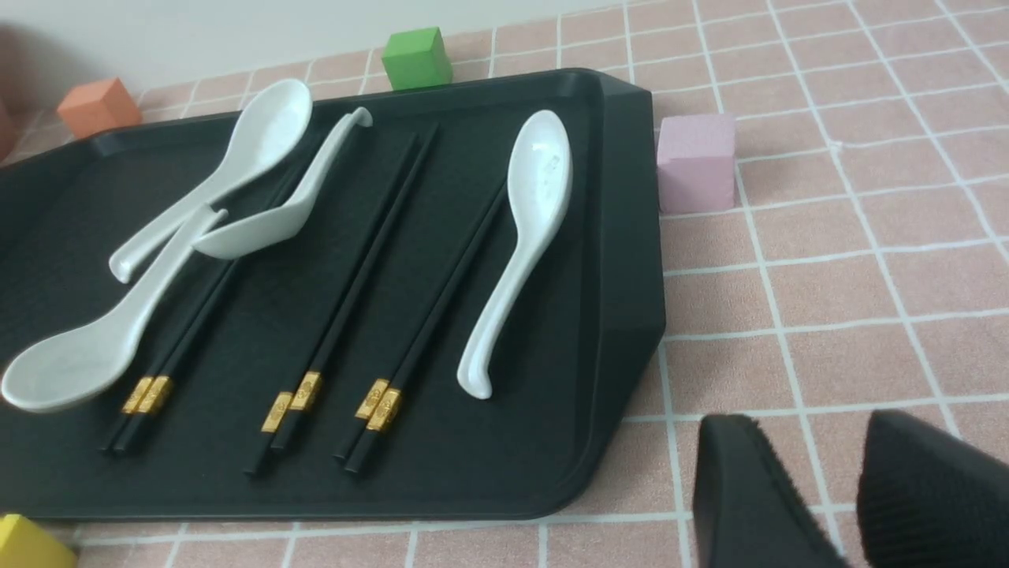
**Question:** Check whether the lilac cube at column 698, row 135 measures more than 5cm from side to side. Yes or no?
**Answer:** No

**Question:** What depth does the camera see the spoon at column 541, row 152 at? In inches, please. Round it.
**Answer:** 15in from the camera.

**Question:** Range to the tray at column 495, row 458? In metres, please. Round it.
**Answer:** It's roughly 0.29m from the lens.

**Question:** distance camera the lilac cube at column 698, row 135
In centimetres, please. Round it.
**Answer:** I'd estimate 37cm.

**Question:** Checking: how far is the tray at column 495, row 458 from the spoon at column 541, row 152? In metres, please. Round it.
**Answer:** Around 0.18m, point to point.

